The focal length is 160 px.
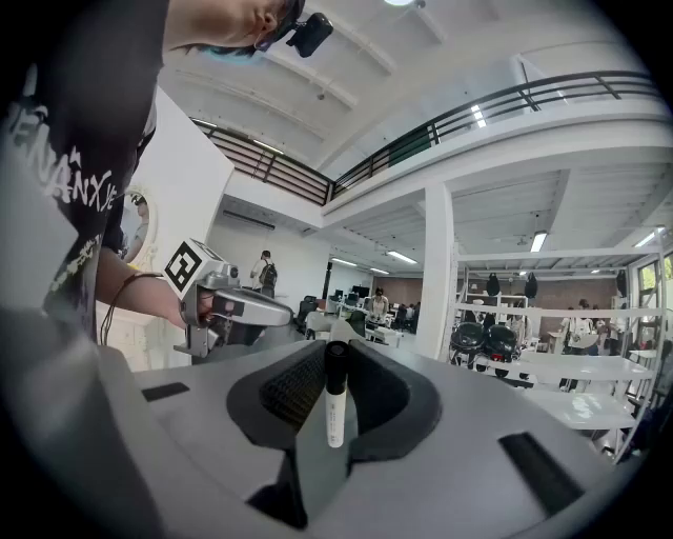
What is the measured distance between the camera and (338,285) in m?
5.558

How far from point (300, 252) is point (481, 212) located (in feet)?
13.782

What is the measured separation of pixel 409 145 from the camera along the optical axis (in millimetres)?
2009

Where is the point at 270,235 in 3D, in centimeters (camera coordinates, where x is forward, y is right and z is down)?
(397.6, -176.1, -83.1)

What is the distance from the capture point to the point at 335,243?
5.073 metres

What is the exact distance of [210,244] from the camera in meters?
3.114

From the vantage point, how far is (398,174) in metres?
1.789

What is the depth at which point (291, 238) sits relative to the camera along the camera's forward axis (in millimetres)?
4323

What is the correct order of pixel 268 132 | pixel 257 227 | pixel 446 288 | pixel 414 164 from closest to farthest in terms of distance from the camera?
pixel 446 288 < pixel 414 164 < pixel 257 227 < pixel 268 132

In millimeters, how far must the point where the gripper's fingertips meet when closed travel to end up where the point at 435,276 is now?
1499

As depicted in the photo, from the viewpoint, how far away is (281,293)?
13.374 ft

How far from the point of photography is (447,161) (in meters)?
1.315

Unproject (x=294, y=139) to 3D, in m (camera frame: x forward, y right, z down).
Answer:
(4.829, -1.562, -4.682)

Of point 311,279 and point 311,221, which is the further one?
point 311,279

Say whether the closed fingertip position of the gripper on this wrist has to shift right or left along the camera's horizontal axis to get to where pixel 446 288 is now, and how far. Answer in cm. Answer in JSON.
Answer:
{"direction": "right", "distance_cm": 96.5}

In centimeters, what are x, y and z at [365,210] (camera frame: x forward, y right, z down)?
(235.7, 43.2, -87.7)

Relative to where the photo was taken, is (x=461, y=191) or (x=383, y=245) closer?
(x=461, y=191)

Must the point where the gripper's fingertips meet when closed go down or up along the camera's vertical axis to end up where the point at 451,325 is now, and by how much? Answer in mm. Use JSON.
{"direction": "down", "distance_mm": 470}

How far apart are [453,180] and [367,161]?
6.741 ft

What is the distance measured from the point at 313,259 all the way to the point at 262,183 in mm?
2528

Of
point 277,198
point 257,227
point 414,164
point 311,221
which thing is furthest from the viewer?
point 257,227

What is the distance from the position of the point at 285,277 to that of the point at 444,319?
3780mm

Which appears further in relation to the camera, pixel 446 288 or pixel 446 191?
pixel 446 191

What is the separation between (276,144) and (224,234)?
4133mm

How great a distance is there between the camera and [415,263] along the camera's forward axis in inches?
179.01

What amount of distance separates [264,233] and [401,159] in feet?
11.443

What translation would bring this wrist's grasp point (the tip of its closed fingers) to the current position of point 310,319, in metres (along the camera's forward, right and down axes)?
(1.910, -0.345, 0.642)
